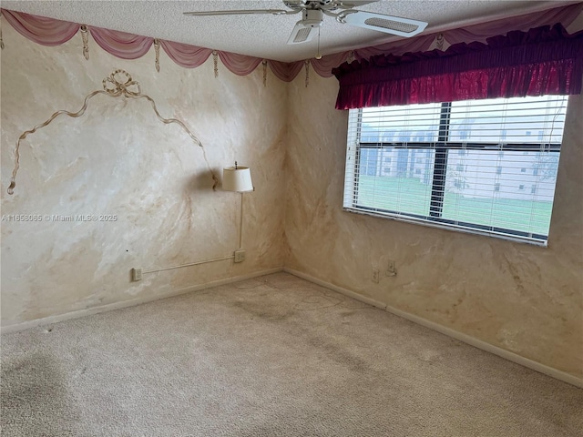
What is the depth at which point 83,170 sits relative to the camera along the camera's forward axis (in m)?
3.12

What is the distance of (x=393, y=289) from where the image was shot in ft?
11.5

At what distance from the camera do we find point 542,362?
265 centimetres

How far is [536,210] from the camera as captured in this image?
104 inches

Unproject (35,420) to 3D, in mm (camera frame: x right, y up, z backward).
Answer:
(-1276, -1008, -2029)

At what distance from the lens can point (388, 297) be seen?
3.55m

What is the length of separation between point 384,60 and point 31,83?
2.59 metres

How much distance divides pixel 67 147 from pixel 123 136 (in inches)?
16.5

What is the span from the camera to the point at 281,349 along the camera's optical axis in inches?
112

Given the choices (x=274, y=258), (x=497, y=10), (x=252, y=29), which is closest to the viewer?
(x=497, y=10)

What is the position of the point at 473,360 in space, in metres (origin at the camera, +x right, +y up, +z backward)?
(1.23, -0.97, -2.75)

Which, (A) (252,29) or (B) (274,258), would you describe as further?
(B) (274,258)

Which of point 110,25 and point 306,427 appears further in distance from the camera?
point 110,25

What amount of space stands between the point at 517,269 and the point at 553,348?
0.52 m

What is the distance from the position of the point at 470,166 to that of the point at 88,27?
117 inches

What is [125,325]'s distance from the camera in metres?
3.13

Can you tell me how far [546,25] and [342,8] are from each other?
1378 mm

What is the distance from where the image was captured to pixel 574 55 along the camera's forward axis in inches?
91.1

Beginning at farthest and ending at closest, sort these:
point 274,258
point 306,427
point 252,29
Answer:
point 274,258, point 252,29, point 306,427

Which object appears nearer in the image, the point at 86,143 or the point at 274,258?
the point at 86,143

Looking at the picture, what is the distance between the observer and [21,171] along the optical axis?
113 inches

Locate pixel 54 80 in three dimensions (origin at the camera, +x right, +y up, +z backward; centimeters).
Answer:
(-171, 99, -292)

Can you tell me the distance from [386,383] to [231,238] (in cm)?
218
